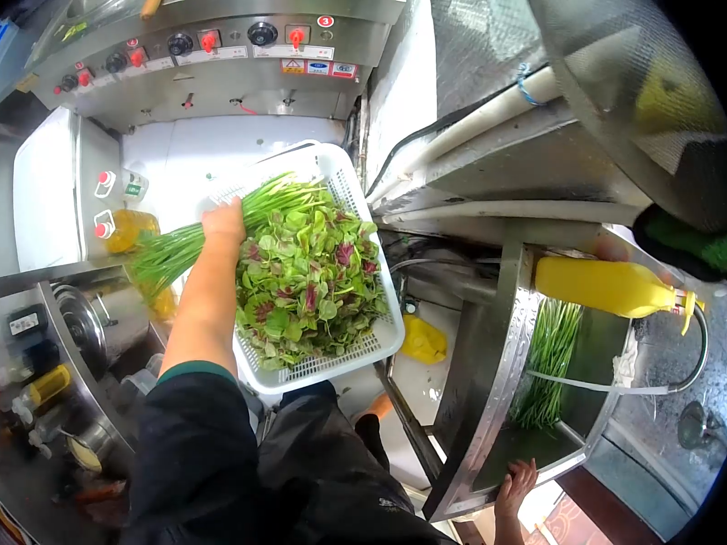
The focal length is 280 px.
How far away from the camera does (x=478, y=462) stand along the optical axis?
390 millimetres

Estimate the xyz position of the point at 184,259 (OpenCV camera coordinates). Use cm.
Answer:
(-35.8, -3.1, 47.8)

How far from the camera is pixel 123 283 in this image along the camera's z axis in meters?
0.727

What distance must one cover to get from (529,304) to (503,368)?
10.1 cm

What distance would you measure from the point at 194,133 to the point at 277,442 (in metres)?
1.143

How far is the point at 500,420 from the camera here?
37.9 cm

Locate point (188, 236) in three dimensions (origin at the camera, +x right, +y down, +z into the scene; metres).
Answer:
(-0.356, -0.080, 0.488)

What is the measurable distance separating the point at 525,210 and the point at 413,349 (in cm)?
69.2

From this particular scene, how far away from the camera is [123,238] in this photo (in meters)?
0.722

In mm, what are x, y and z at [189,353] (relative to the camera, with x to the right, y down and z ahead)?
(-171, 79, 228)

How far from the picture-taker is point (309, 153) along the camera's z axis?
2.315 feet

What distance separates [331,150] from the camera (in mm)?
678

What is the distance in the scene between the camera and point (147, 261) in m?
0.454

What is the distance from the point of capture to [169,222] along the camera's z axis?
0.942 meters

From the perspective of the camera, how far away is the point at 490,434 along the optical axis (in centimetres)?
37.7
